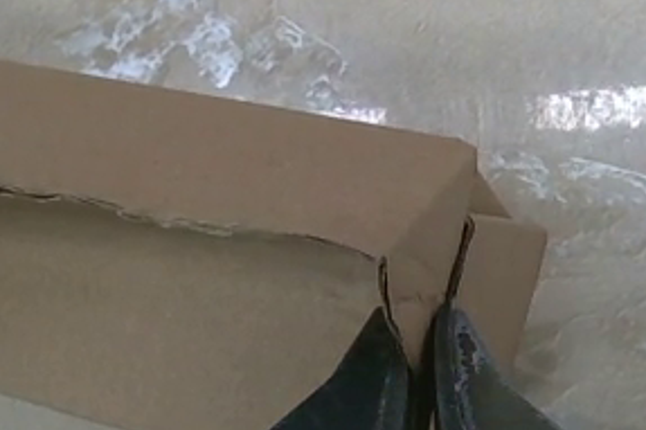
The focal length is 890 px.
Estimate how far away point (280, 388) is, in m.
0.160
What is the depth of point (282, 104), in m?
0.251
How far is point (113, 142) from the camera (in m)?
0.159
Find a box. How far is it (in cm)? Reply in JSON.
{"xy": [147, 260], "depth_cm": 17.0}
